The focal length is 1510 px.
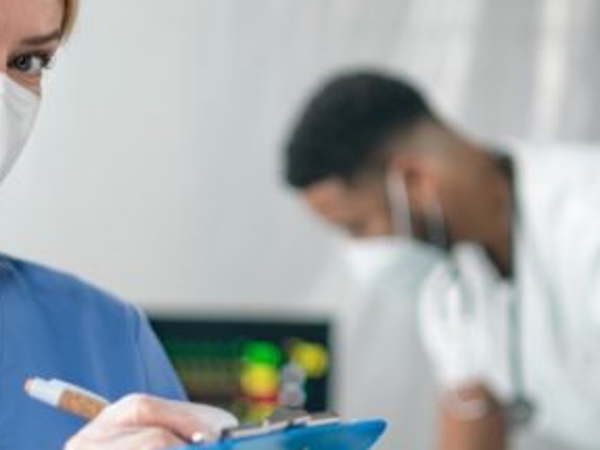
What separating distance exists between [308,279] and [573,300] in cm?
131

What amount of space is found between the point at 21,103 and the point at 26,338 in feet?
0.58

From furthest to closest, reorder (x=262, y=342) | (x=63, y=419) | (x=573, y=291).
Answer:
(x=262, y=342)
(x=573, y=291)
(x=63, y=419)

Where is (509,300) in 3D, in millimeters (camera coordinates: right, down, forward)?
(293, 106, 2152)

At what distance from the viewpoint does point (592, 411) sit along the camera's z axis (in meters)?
2.13

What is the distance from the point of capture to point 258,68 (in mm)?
3259

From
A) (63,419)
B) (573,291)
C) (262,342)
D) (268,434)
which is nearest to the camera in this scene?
(268,434)

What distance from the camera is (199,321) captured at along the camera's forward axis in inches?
118

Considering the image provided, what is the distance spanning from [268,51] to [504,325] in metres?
1.26

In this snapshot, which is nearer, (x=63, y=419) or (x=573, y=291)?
(x=63, y=419)

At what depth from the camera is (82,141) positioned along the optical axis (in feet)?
10.3

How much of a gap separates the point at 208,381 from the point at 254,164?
1.75 feet

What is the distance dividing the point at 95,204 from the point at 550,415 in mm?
1268

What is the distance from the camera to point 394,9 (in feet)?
11.0

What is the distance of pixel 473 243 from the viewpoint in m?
2.17

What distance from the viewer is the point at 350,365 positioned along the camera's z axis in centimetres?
338

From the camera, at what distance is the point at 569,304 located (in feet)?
6.76

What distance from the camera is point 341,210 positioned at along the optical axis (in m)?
2.20

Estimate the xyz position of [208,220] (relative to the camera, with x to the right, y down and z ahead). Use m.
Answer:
(-0.20, -0.01, 3.26)

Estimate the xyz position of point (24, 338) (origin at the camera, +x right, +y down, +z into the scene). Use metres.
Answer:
(-0.21, 0.08, 1.12)

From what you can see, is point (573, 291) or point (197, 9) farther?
point (197, 9)

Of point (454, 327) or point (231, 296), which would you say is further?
point (231, 296)

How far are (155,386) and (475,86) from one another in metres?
2.33
